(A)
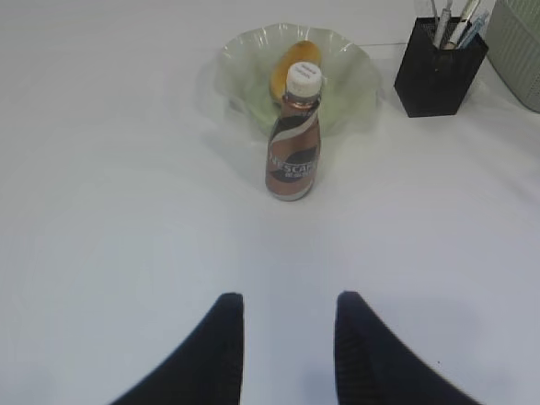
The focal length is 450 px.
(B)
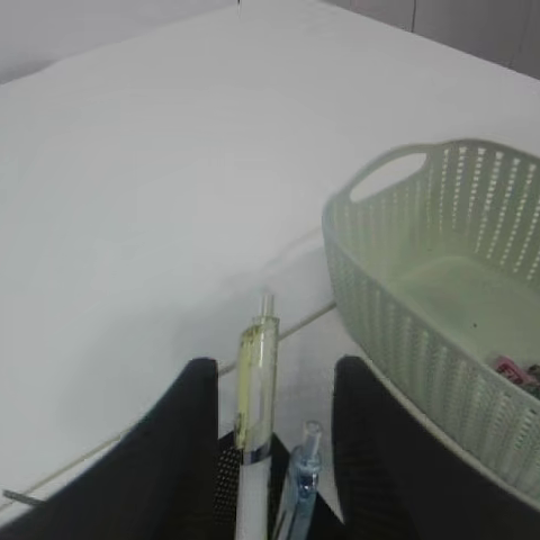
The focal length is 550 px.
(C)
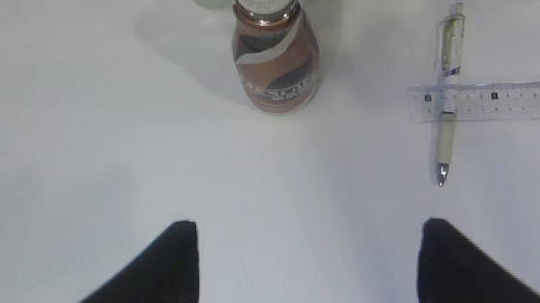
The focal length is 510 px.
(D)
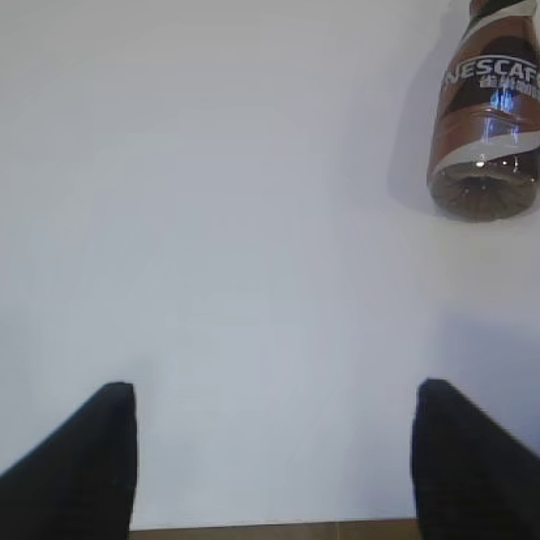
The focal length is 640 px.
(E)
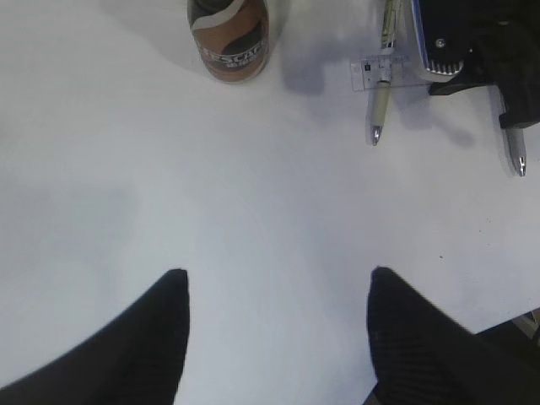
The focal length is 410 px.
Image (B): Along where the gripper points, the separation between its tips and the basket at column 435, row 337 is 13.1 cm.
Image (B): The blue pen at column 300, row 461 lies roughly 8.1 cm from the fingertips.
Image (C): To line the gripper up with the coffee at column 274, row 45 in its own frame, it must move 1.0 cm up.
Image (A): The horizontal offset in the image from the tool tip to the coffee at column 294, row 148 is 0.9 cm right.
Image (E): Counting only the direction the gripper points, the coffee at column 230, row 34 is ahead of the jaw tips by 19.2 cm.
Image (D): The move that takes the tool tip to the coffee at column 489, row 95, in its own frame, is 11.3 cm right, 3.1 cm up and 23.8 cm forward.
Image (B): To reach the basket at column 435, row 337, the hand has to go right.
